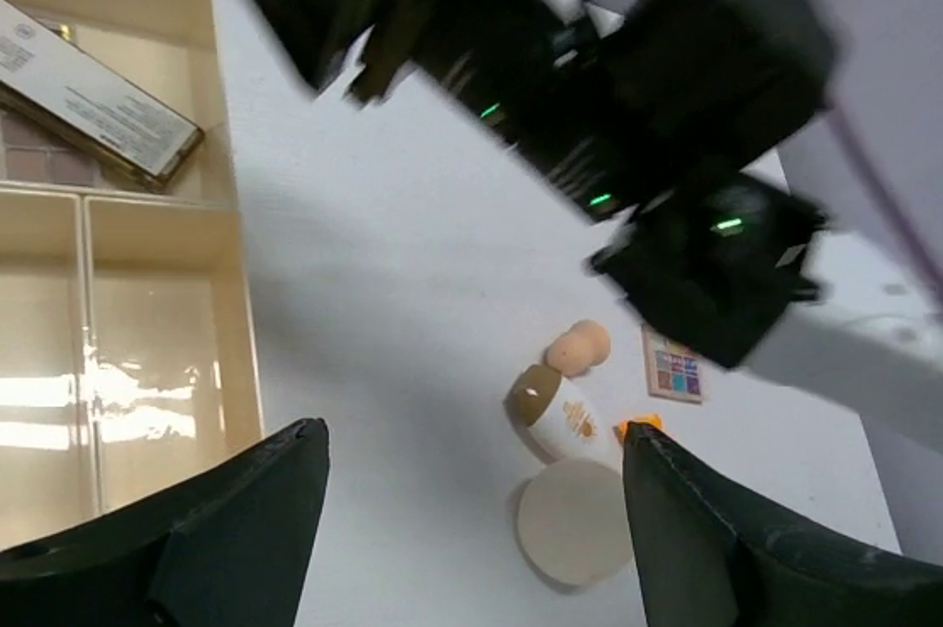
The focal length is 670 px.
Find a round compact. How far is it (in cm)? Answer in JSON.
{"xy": [570, 517], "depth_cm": 47.0}
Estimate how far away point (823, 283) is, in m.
0.27
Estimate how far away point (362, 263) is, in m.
0.48
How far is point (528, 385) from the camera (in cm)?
50.4
